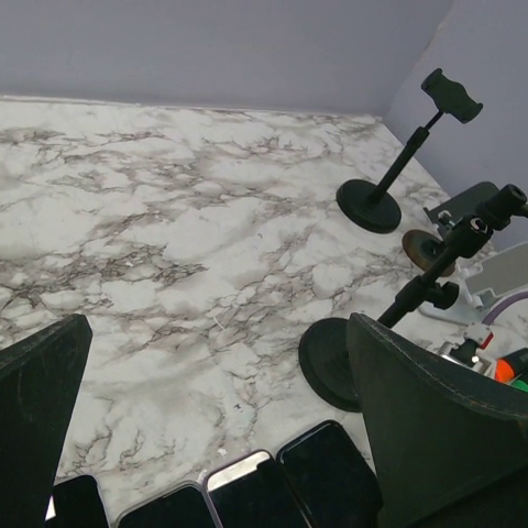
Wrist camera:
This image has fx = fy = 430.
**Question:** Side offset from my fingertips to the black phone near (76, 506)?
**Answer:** Left 0.113 metres.

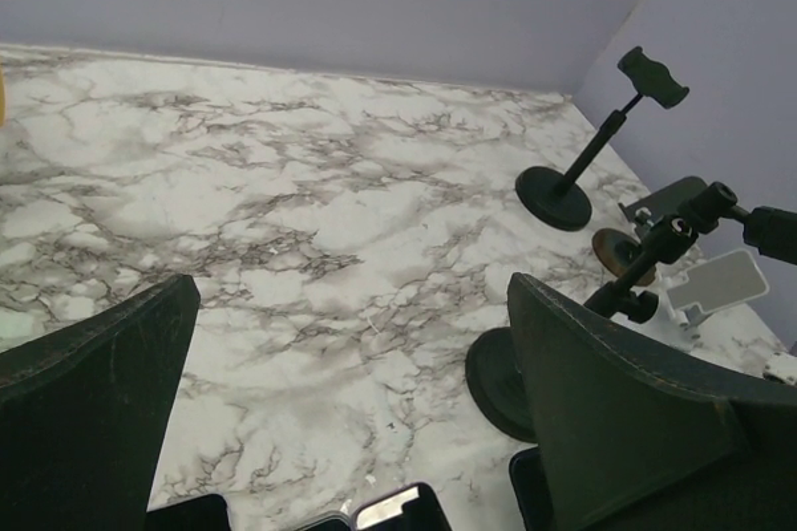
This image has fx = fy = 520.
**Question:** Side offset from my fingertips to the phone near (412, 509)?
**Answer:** Right 0.033 metres.

